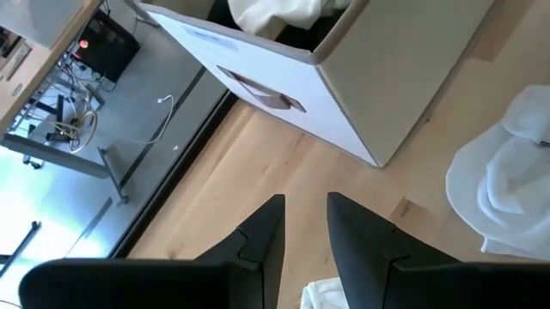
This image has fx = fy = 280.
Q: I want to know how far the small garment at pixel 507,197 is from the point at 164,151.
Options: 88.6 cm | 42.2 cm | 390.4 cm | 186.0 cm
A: 186.0 cm
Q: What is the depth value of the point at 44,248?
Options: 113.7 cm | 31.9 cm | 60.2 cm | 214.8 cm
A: 214.8 cm
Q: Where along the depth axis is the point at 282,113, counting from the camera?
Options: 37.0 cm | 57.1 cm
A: 37.0 cm
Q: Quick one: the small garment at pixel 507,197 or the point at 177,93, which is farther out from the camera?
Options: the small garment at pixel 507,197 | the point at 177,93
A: the point at 177,93
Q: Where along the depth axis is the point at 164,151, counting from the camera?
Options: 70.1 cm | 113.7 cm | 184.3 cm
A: 184.3 cm
